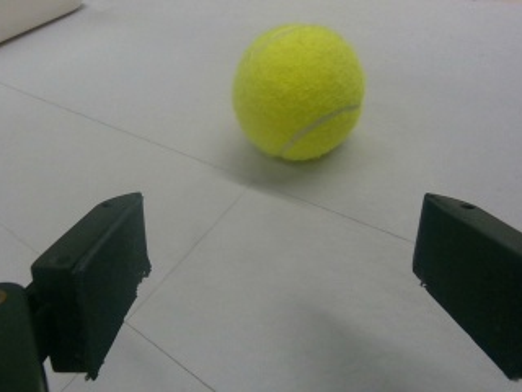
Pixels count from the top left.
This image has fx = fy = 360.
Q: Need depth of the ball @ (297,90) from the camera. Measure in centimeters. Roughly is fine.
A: Roughly 15 centimeters.
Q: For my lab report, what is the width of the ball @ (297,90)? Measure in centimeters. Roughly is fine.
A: 6 centimeters or so.
